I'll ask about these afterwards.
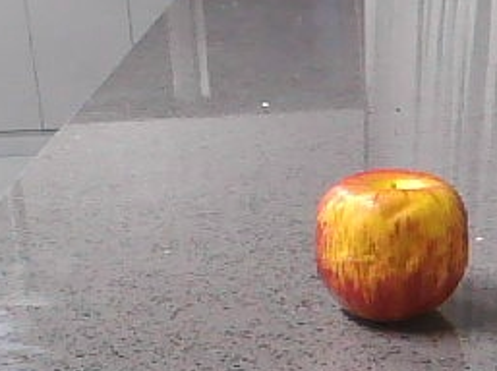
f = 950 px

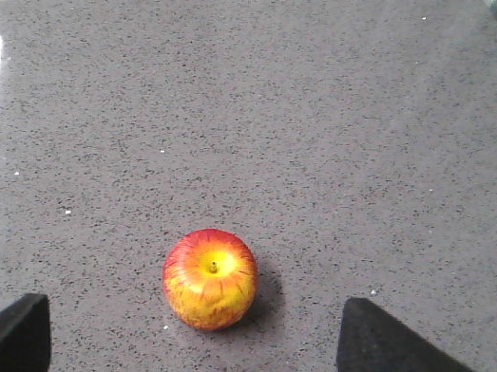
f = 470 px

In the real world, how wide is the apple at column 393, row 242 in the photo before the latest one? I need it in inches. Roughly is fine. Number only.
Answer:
3
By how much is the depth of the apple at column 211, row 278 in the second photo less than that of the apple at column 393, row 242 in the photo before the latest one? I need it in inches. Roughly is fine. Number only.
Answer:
3
